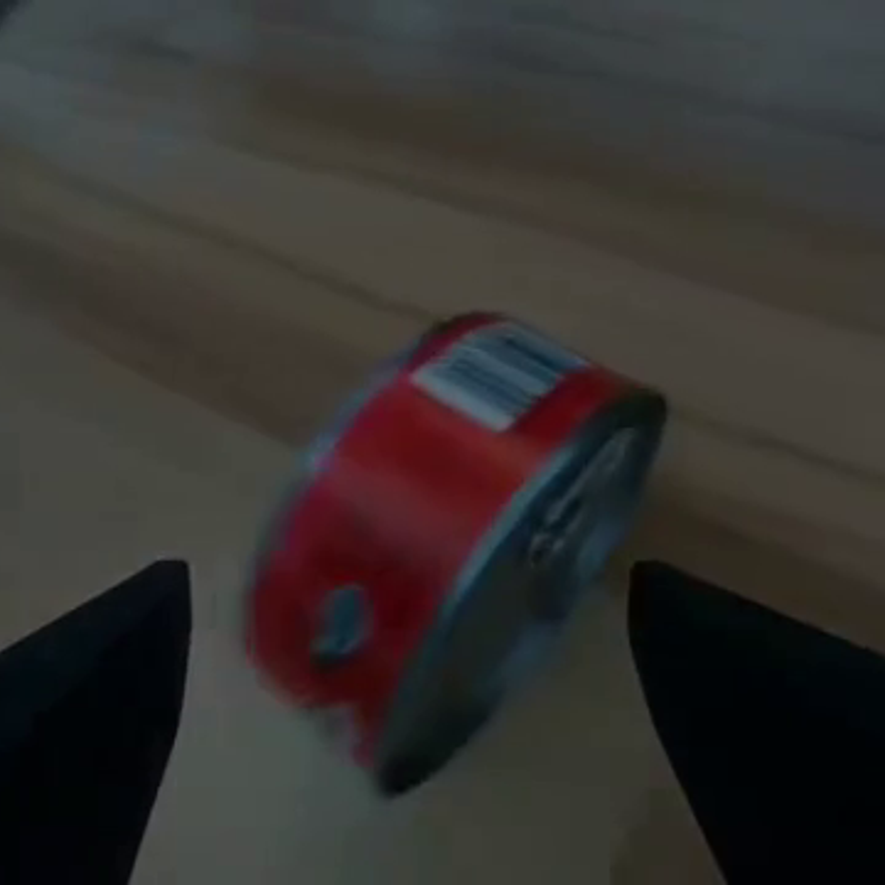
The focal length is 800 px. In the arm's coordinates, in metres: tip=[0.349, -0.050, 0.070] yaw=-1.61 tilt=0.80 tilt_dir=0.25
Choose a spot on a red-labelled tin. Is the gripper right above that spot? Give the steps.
Red-labelled tin: at (456, 546)
Spot straight below the gripper: (425, 589)
Gap right in the image ≈ 0.005 m
Gap up in the image ≈ 0.005 m
Image right, in the arm's axes = (cos(yaw), sin(yaw)) = (cos(-1.61), sin(-1.61)) = (-0.039, -0.999)
Image up, in the arm's axes = (-sin(yaw), cos(yaw)) = (0.999, -0.039)
Move = gap right × image right + gap up × image up = 0.005 × (-0.039, -0.999) + 0.005 × (0.999, -0.039) = (0.005, -0.005) m
Target = tip + move = (0.349, -0.050) + (0.005, -0.005) = (0.354, -0.055) m
Length of the move = √(0.005² + (-0.005)²) = 0.007 m
Lined up (within 0.02 m)? 0.007 < 0.02, so yes
